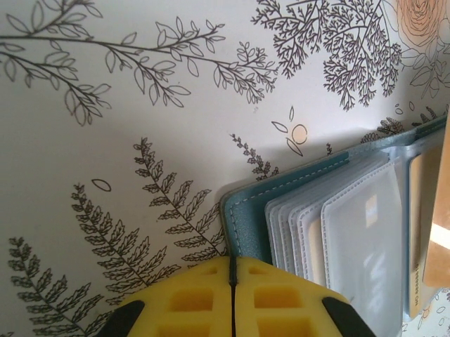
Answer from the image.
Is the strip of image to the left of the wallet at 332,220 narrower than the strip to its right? no
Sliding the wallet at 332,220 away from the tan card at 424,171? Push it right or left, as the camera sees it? left
